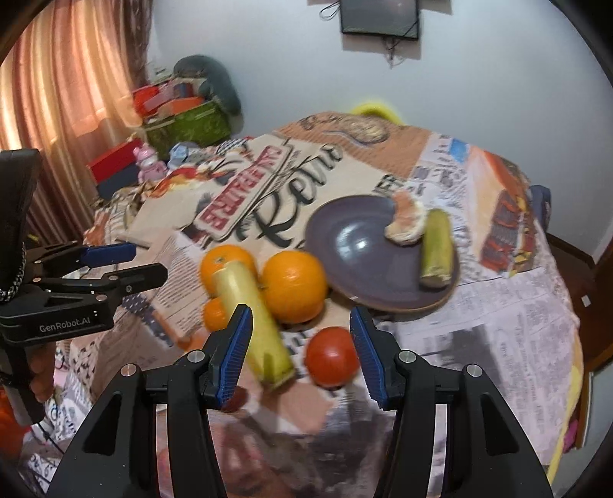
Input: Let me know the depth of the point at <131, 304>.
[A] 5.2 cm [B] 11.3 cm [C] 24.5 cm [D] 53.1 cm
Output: C
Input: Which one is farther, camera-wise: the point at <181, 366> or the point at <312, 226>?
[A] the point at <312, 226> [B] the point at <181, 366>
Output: A
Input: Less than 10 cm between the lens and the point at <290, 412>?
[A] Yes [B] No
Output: B
